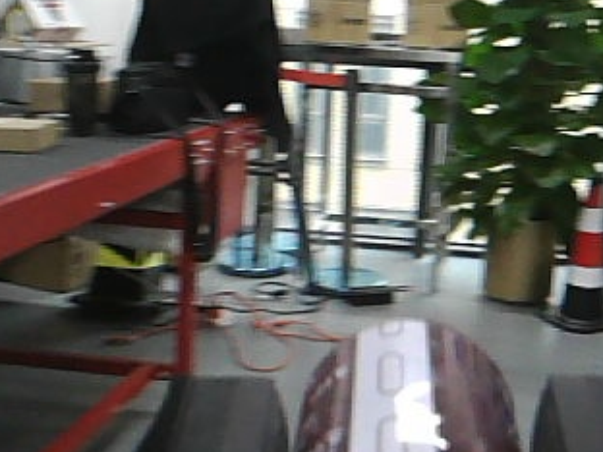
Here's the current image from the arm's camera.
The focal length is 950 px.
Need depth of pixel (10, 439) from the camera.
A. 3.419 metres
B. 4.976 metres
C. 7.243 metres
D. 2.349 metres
D
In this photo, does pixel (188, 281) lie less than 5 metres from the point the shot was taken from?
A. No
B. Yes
B
